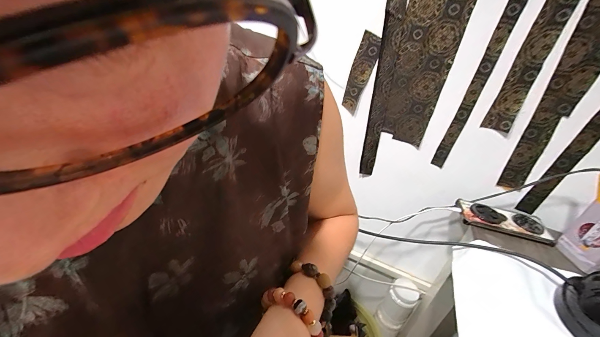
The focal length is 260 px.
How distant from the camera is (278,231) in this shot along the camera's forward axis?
0.25 m

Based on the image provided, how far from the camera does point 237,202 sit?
21.7 centimetres

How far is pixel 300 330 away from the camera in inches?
8.52

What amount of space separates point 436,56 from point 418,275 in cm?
60.2

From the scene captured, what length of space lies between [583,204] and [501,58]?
331mm

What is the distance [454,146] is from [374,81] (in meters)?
0.23

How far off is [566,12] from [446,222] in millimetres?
466

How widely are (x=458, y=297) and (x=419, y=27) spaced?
49.0 centimetres

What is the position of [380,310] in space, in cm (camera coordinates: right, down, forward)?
(24.8, 44.1, 79.6)

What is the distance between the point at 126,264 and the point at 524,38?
0.66 metres

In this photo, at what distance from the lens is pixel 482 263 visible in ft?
1.50

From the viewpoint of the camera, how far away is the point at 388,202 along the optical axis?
68.3 centimetres

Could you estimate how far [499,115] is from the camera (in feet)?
1.68

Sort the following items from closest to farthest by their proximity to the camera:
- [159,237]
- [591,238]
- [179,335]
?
[159,237]
[179,335]
[591,238]

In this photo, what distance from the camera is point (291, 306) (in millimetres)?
230

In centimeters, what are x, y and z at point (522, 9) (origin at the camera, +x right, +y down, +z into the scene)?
(38.8, -27.8, 44.7)

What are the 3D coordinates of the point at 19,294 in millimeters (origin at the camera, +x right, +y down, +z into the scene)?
(-174, 78, 159)

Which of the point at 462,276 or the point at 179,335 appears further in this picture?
the point at 462,276

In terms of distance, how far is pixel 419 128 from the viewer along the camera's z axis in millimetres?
591

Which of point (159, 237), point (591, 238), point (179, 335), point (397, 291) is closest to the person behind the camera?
point (159, 237)

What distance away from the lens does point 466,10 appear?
47.8 cm

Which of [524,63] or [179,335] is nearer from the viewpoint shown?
[179,335]

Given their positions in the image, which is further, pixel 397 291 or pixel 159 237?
pixel 397 291
